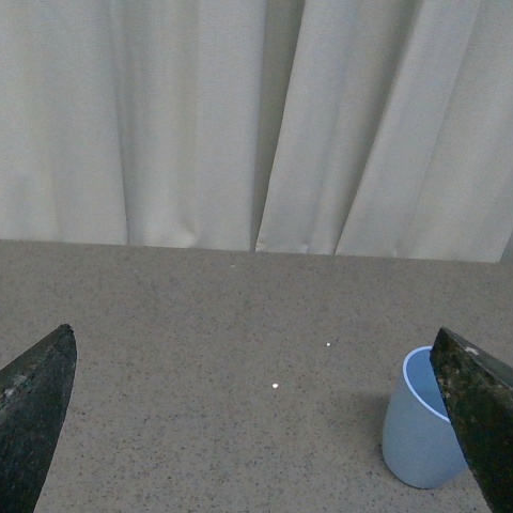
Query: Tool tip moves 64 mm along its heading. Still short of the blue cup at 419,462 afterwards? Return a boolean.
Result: True
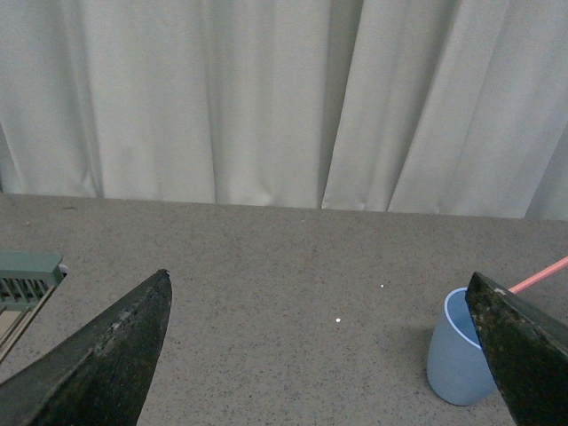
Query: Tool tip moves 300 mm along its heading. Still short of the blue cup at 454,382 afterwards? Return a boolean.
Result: False
